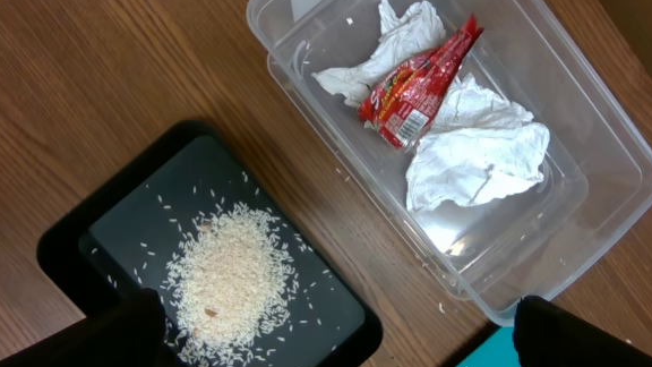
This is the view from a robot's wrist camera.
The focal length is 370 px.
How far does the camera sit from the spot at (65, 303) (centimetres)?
35.7 centimetres.
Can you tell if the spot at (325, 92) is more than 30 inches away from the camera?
No.
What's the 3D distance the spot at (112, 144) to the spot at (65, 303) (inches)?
6.2 inches.
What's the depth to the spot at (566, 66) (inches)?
11.2 inches.
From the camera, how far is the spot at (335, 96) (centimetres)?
35.8 centimetres.
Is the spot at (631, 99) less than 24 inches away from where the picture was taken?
Yes.
